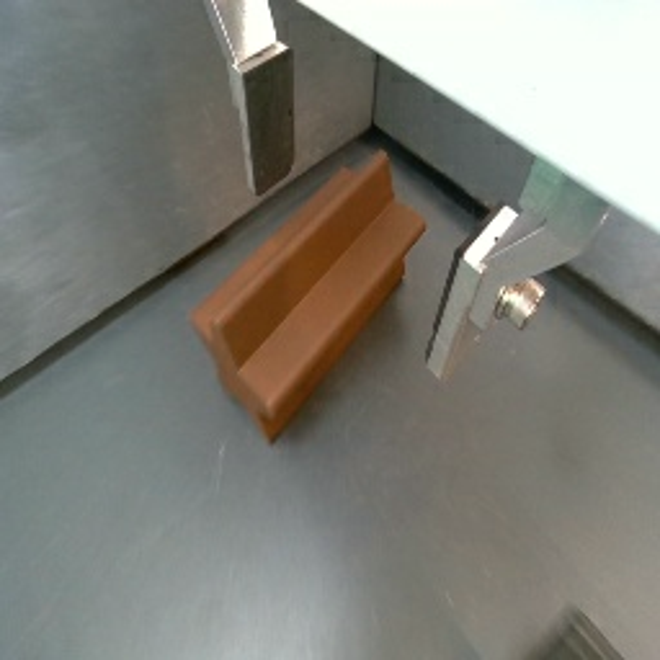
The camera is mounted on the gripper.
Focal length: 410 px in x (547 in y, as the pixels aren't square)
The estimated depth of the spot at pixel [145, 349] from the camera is 20.5 centimetres.
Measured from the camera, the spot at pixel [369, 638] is 13.9 centimetres away.
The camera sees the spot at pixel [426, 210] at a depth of 24.4 centimetres.
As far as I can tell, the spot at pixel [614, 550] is 14.7 centimetres from the camera.
